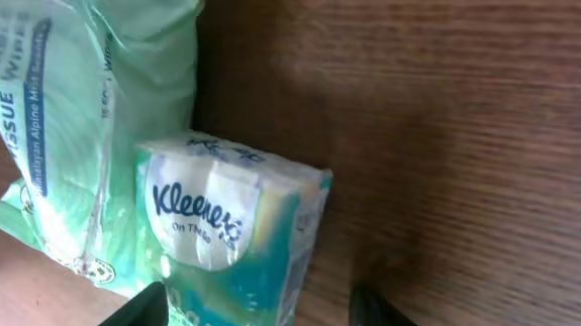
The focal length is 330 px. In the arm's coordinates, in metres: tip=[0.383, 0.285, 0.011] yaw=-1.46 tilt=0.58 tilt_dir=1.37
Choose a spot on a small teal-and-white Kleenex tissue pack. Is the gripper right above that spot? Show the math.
Small teal-and-white Kleenex tissue pack: at (227, 253)
Going straight down, the gripper lands at: (254, 300)
Error right in the picture: about 0.000 m
Error up in the picture: about 0.020 m
Picture right, in the arm's axes = (cos(yaw), sin(yaw)) = (cos(-1.46), sin(-1.46)) = (0.111, -0.994)
Picture up, in the arm's axes = (-sin(yaw), cos(yaw)) = (0.994, 0.111)
Move = error right * picture right + error up * picture up = 0.000 * (0.111, -0.994) + 0.020 * (0.994, 0.111) = (0.020, 0.002) m
New position = tip + move = (0.383, 0.285) + (0.020, 0.002) = (0.403, 0.287) m
Distance to move = sqrt(0.020^2 + 0.002^2) = 0.02010 m
Lined up (within 0.02 m)? 0.02010 >= 0.02, so no
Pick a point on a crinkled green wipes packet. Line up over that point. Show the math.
Crinkled green wipes packet: at (87, 122)
Going straight down, the gripper lands at: (254, 300)
Error right in the picture: about -0.041 m
Error up in the picture: about 0.051 m
Picture right, in the arm's axes = (cos(yaw), sin(yaw)) = (cos(-1.46), sin(-1.46)) = (0.111, -0.994)
Picture up, in the arm's axes = (-sin(yaw), cos(yaw)) = (0.994, 0.111)
Move = error right * picture right + error up * picture up = -0.041 * (0.111, -0.994) + 0.051 * (0.994, 0.111) = (0.046, 0.046) m
New position = tip + move = (0.383, 0.285) + (0.046, 0.046) = (0.429, 0.331) m
Distance to move = sqrt(0.046^2 + 0.046^2) = 0.065 m
Already lined up (within 0.02 m)? 0.065 >= 0.02, so no
